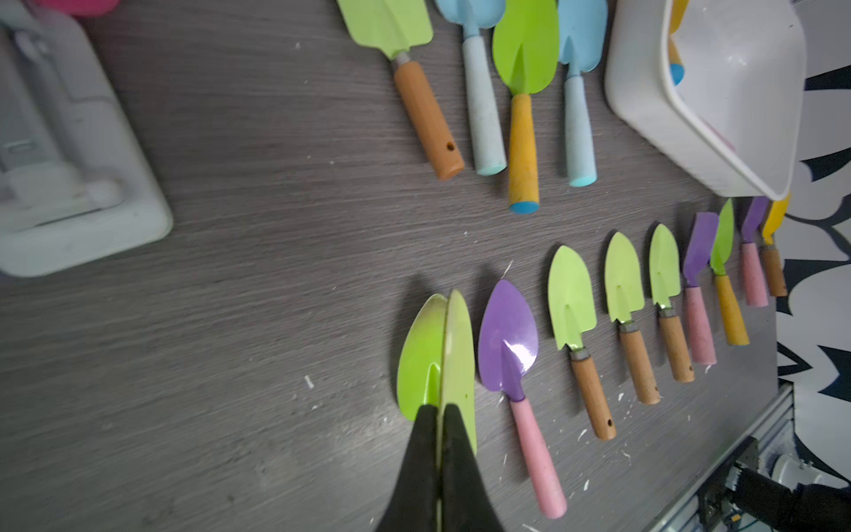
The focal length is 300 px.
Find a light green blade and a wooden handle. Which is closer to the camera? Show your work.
Light green blade: at (571, 311), depth ≈ 32.0 cm
Wooden handle: at (412, 82), depth ≈ 21.2 cm
Comparison: 21.2 < 32.0
Closer to the camera: wooden handle
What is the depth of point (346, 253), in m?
0.21
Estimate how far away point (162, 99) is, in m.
0.17
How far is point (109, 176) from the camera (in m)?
0.14
